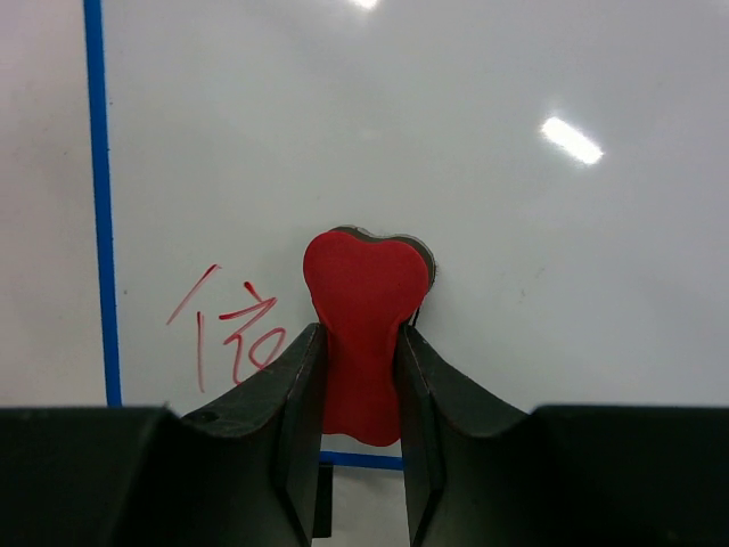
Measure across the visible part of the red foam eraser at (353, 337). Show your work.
Physical size ≈ 6.5 cm
Edges: (333, 433), (375, 237)
Size in pixels = √((375 - 333)² + (433 - 237)²) = 200 px
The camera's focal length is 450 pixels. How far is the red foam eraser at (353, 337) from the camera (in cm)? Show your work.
Depth = focal length · physical size / size in pixels = 450 · 6.5 / 200 = 14.6 cm
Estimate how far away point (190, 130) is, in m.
0.158
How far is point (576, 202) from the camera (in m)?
0.155
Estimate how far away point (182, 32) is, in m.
0.150
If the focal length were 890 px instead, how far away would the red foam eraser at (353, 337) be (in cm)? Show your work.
Depth = focal length · physical size / size in pixels = 890 · 6.5 / 200 = 28.9 cm
